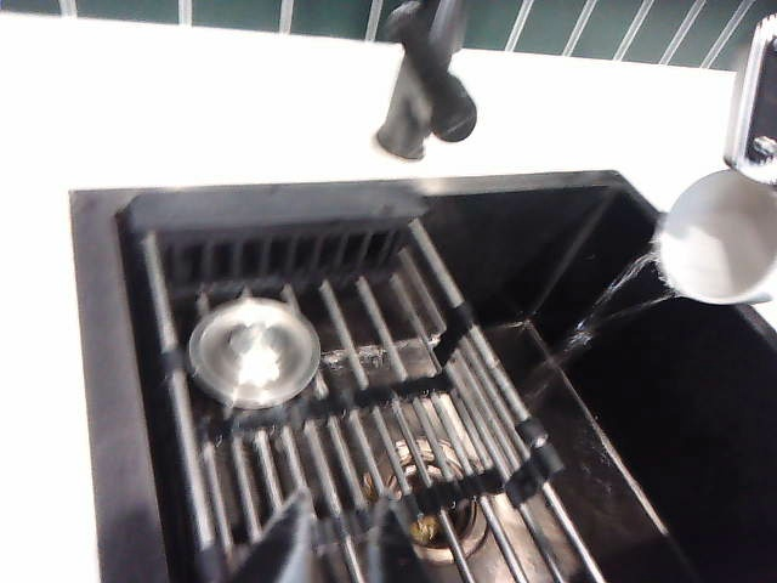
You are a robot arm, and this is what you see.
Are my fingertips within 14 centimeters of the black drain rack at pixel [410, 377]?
No
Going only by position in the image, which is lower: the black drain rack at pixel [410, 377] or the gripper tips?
The gripper tips
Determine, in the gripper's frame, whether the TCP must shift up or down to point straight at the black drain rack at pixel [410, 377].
Down
